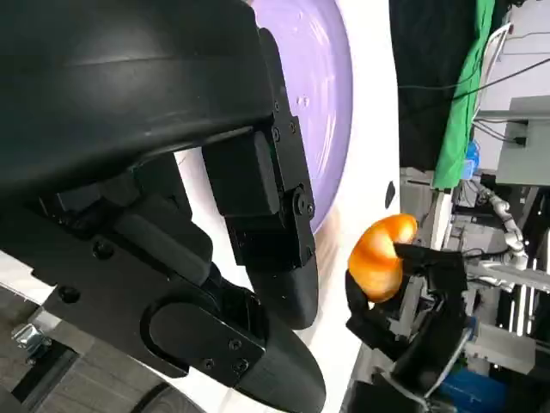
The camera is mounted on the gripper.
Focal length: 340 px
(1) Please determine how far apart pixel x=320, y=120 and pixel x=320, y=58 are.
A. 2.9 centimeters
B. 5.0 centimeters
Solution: B
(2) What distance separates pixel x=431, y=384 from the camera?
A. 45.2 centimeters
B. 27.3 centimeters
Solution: B
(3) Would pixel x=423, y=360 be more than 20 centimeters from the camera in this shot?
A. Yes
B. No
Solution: A
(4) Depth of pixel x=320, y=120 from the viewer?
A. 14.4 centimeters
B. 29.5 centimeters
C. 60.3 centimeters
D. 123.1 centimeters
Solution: B
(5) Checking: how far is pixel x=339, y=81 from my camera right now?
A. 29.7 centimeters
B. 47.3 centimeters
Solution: A
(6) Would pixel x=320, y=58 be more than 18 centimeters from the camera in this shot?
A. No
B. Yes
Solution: B
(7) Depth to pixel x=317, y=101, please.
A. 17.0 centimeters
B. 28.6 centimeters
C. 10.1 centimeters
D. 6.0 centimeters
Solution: B
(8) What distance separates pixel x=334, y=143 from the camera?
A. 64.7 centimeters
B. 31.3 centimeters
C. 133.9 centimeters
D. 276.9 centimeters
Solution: B
